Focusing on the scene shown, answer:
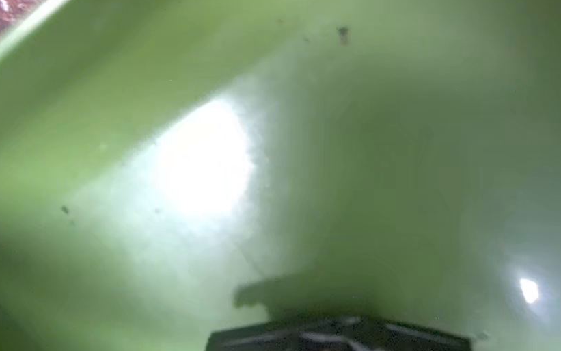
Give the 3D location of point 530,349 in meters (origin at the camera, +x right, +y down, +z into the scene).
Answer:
(0.059, 0.038, 0.104)

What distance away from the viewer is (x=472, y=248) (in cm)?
9.8

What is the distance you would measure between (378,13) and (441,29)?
0.01m

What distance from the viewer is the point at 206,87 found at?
0.09m

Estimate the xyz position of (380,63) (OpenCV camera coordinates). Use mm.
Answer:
(19, -20, 84)

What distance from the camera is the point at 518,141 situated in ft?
0.29

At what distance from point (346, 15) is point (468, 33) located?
0.02m

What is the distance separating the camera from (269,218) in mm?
99

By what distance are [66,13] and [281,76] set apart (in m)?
0.04

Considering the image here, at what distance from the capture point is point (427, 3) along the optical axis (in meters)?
0.08

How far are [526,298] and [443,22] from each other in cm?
6.2

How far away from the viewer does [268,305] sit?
105 millimetres

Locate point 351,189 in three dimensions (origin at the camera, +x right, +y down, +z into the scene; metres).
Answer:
(0.015, 0.003, 0.095)

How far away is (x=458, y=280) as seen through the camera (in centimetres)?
10.1

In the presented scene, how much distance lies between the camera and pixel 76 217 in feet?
0.34

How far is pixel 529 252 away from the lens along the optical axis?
97 millimetres

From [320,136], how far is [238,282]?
0.04 metres
